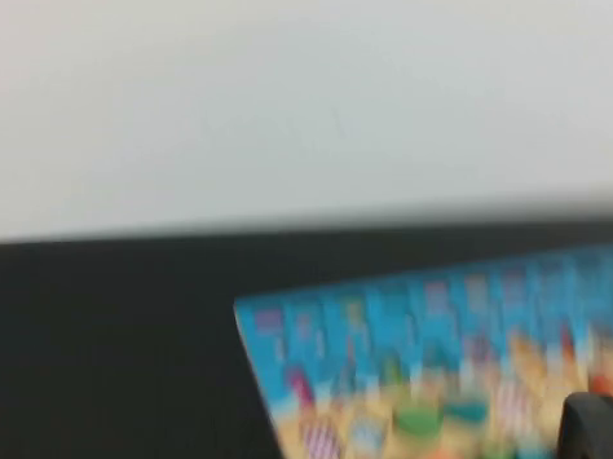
[request] Estimate the camera's range to the spot at (96,349). Round it.
[reply] 0.58 m, roughly.
[request] what is distance between the spot at (457,374) and the spot at (173,444)
Round it.
[reply] Best guess: 0.21 m.
[request] What margin of depth does the spot at (580,154) have over the spot at (173,444)? Round it.
[reply] Estimated 0.28 m.
[request] The spot at (433,26) is further than the spot at (60,422) by how much? Round it.
[reply] The spot at (433,26) sits 0.16 m further back.
[request] How far from the camera would you say the spot at (345,188) is? Round it.
[reply] Maybe 0.74 m.
